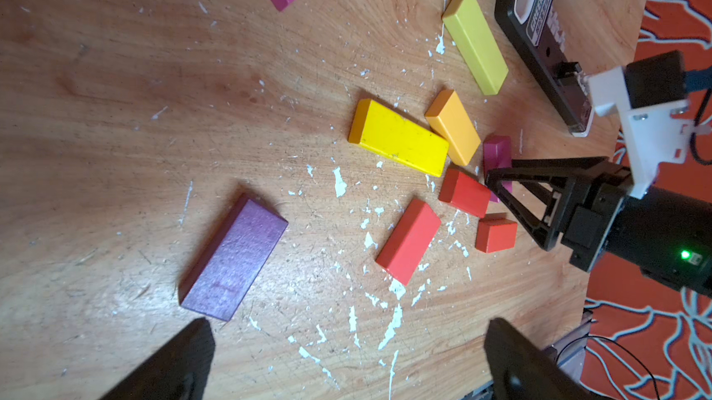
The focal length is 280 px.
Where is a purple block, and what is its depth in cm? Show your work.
Position in the image: (233, 259)
Edge pixels: (203, 240), (258, 274)
Size in the image = √((258 − 203)² + (274 − 240)²) = 65 px
Actual size ≈ 3.4 cm
Distance from the camera = focal length × actual size ÷ size in the image = 280 × 3.4 ÷ 65 = 14.6 cm
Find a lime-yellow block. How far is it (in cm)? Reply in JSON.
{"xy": [475, 42], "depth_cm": 23.7}
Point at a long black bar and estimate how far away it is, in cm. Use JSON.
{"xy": [536, 40], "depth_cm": 29.2}
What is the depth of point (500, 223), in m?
0.303
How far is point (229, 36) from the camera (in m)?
0.145
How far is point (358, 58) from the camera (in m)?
0.191
